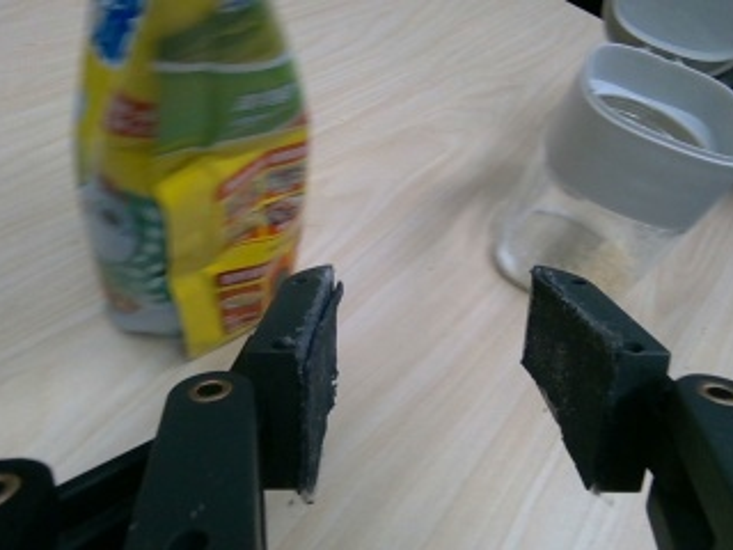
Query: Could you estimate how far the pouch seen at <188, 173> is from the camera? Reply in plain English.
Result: The distance between the lens and the pouch seen at <188, 173> is 5.4 in.
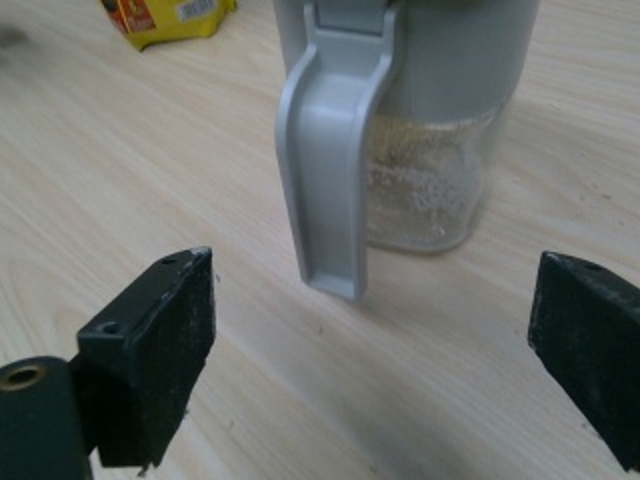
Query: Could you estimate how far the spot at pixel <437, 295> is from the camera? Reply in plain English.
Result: The distance between the lens and the spot at pixel <437, 295> is 6.5 in.
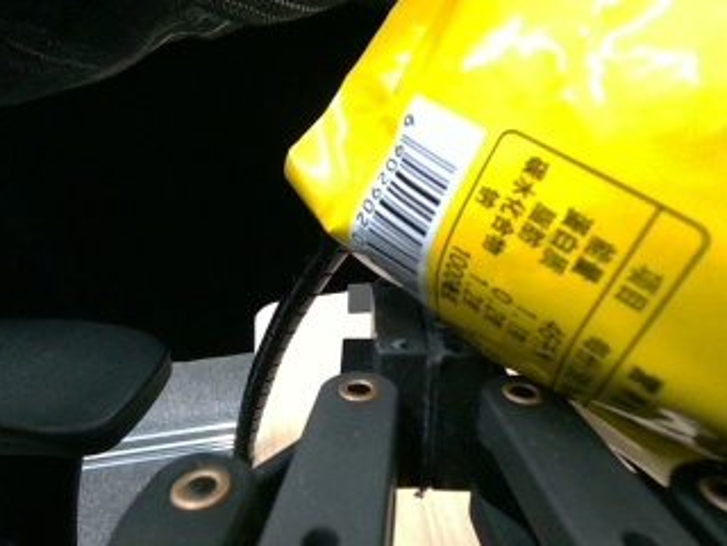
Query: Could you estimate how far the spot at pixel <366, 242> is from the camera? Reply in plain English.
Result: The distance between the lens and the spot at pixel <366, 242> is 3.2 in.
